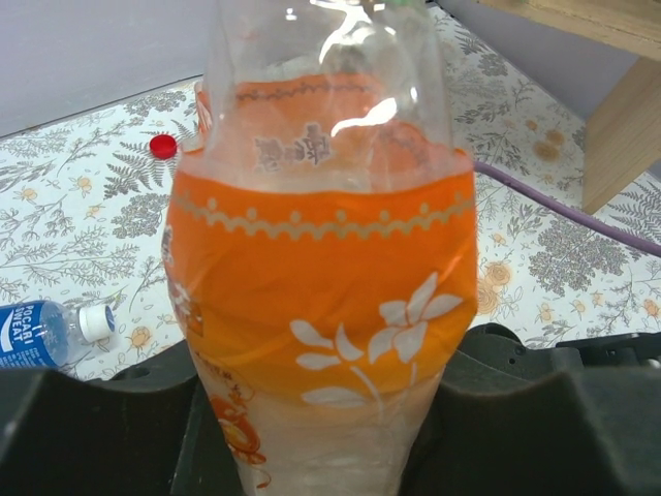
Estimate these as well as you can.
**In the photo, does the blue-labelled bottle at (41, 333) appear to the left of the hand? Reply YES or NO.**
YES

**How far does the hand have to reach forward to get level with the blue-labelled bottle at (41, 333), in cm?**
approx. 7.4 cm

